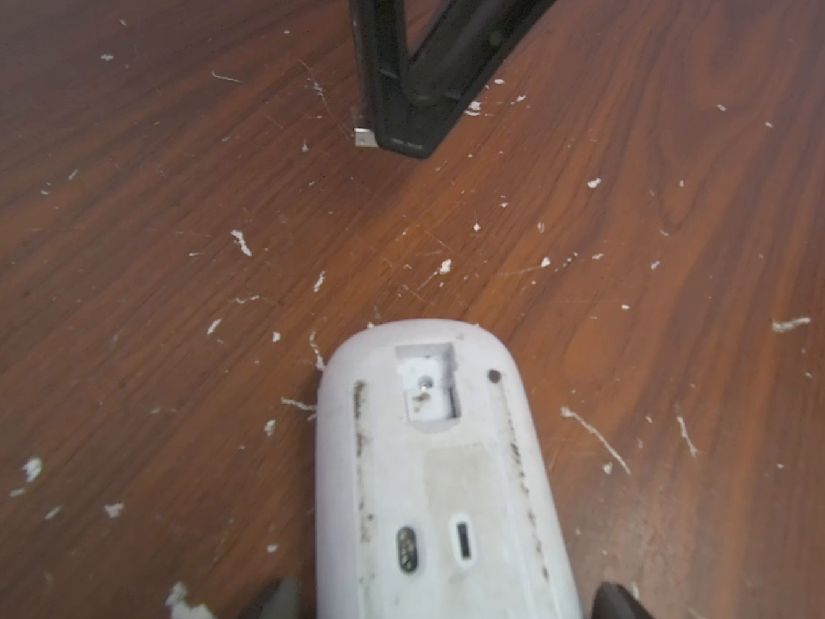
to point at the white mouse how must the gripper move in left right and up down
Roughly is fine. Say it as you would aloud. Zero centimetres left / two centimetres up
